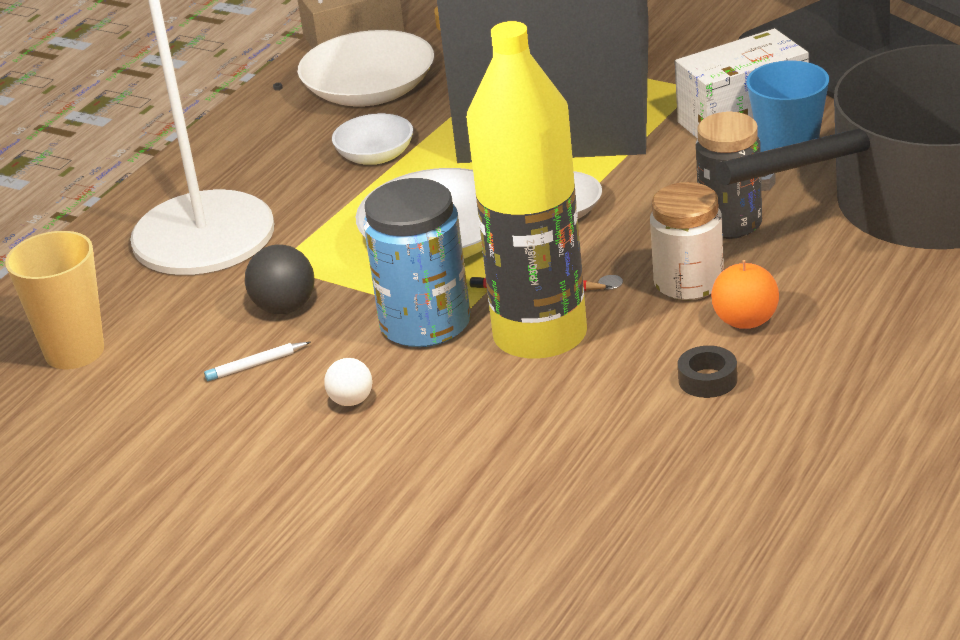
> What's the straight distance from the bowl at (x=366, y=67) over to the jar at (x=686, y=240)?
0.62 m.
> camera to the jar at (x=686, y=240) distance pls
1.86 m.
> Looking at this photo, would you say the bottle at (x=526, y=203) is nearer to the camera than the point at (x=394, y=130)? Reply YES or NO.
YES.
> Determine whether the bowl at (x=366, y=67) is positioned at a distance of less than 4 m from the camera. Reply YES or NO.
YES.
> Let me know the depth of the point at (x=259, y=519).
1.70 m.
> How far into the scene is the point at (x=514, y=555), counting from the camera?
1.63 m.
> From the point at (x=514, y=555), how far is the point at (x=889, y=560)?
0.30 m.
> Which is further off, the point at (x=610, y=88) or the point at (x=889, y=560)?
The point at (x=610, y=88).
